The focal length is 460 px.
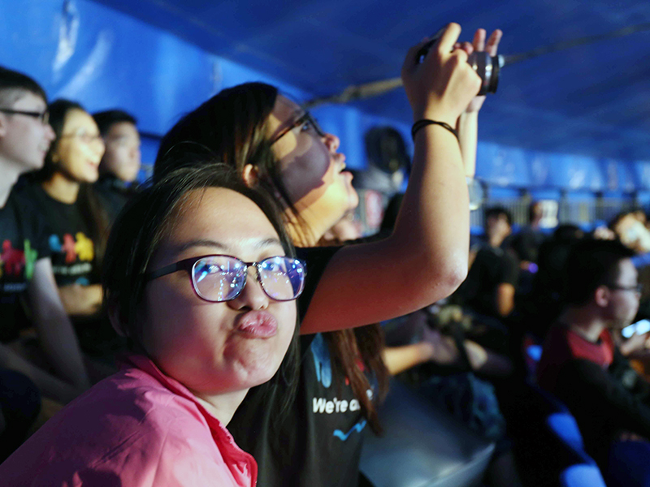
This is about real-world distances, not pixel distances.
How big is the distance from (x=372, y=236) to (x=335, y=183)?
12.7 inches

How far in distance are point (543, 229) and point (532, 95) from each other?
4.99 metres

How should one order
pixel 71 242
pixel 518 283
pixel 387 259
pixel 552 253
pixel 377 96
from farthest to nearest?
pixel 377 96
pixel 518 283
pixel 552 253
pixel 71 242
pixel 387 259

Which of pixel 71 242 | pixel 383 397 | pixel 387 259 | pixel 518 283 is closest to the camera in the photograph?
pixel 387 259

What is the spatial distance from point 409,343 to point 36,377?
4.61 feet

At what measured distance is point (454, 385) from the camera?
186cm

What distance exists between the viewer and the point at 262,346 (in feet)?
2.16

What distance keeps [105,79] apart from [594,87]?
522 cm

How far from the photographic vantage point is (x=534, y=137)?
25.4ft

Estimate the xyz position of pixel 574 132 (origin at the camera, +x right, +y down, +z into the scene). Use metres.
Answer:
(4.17, -1.86, 7.68)

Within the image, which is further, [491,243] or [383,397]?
[491,243]

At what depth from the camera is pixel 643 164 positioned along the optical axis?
12.2m

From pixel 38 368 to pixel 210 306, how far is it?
4.23 feet

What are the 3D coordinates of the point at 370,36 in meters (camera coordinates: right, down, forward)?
(0.35, -1.56, 3.45)

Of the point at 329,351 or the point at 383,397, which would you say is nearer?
the point at 329,351

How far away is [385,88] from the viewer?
445cm

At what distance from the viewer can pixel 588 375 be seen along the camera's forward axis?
5.98 feet

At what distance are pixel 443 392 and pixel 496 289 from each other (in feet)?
6.85

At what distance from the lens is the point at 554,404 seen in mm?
1601

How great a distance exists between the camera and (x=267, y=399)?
852 mm

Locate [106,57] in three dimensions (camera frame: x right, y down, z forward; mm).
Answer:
(-1335, -1137, 2797)

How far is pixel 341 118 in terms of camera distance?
5113mm
